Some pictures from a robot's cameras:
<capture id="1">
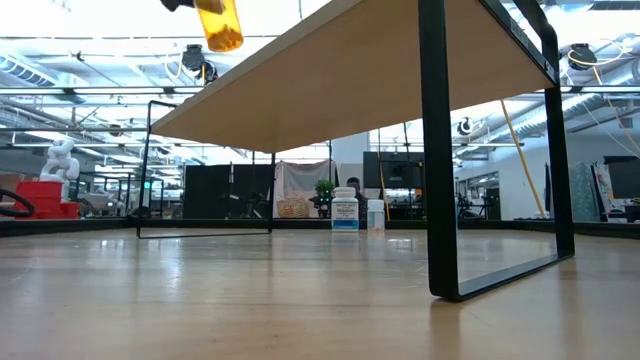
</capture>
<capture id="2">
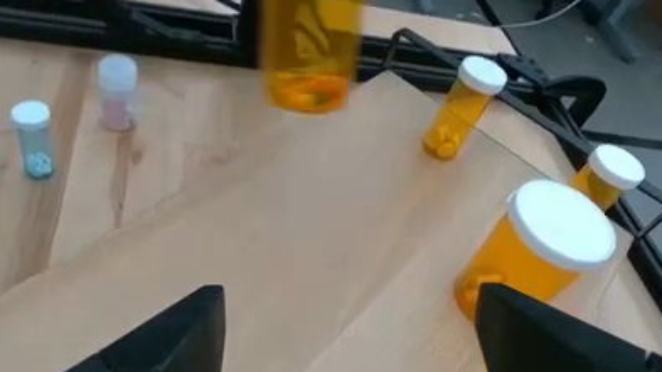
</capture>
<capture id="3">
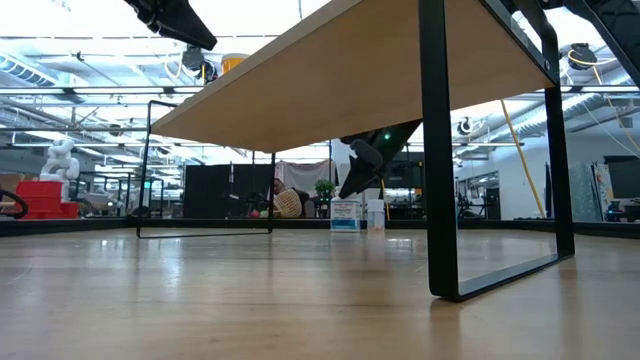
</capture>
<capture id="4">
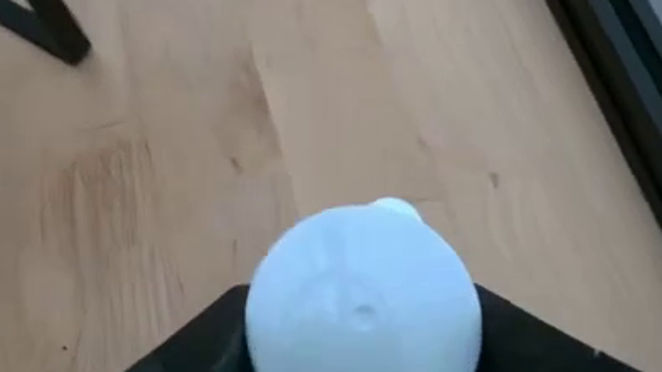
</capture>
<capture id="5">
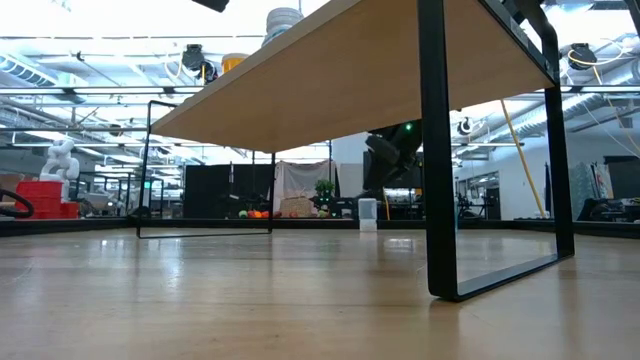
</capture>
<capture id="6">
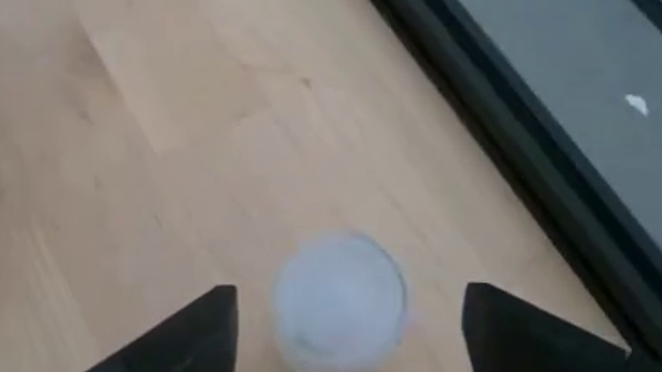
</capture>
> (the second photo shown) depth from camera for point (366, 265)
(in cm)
27.1cm
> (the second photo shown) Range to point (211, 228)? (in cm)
25.9cm
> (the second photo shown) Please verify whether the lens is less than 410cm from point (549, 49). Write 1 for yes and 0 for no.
1
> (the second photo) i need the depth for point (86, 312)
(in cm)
21.2cm
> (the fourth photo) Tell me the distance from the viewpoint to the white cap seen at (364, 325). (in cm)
8.3cm
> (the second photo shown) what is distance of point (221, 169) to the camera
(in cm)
28.7cm
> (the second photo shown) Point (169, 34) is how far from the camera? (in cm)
56.3cm
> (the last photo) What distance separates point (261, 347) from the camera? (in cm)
18.0cm
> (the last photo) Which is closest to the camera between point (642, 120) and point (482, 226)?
point (482, 226)
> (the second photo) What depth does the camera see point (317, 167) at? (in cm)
30.9cm
